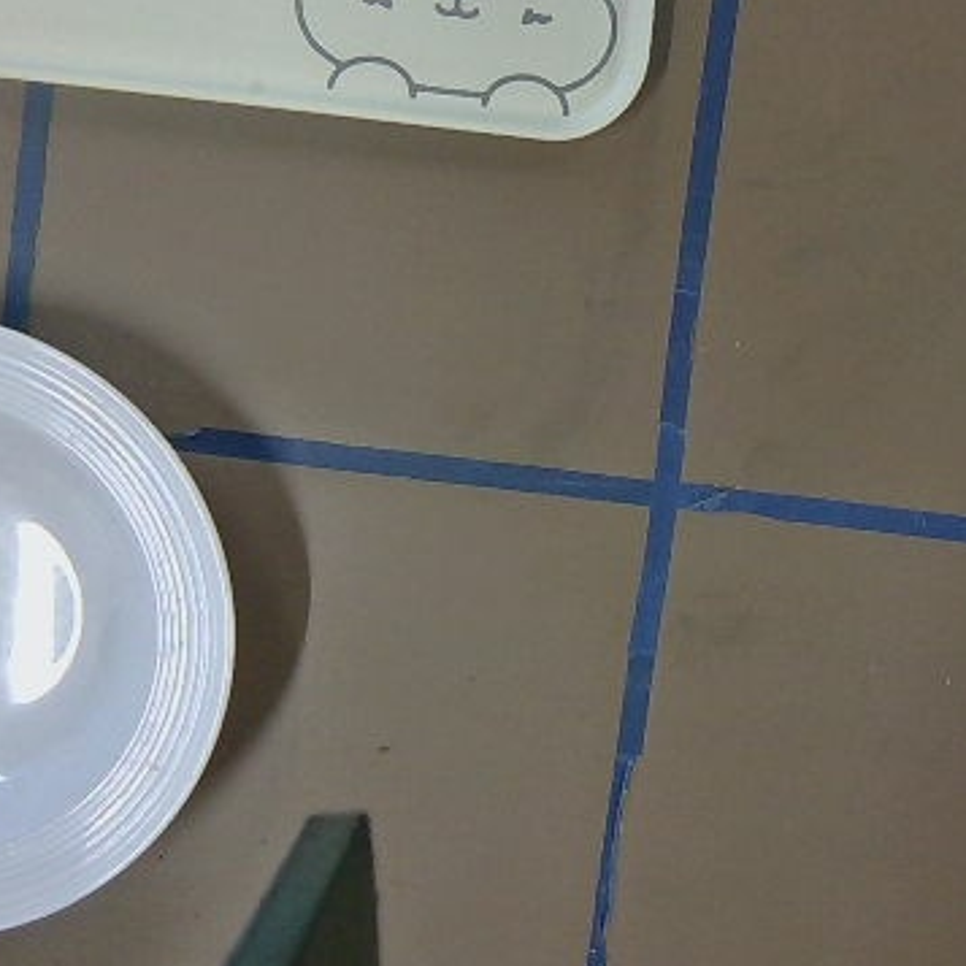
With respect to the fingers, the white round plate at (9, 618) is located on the left.
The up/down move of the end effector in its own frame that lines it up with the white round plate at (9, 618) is 5.9 centimeters down.
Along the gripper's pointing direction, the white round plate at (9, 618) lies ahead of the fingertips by 30.4 centimeters.
